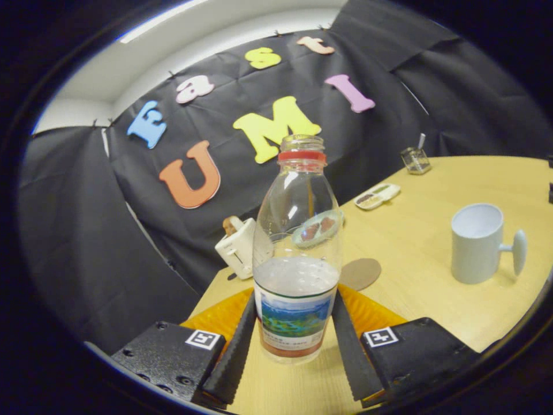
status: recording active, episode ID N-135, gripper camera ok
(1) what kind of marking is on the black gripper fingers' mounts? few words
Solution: black-and-white square fiducial tags
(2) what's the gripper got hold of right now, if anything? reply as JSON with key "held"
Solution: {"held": "clear bottle"}
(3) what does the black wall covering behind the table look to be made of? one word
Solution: Fabric
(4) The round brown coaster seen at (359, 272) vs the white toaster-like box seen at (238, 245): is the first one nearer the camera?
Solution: Yes
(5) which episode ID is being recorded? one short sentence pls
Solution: The episode ID is N-135.
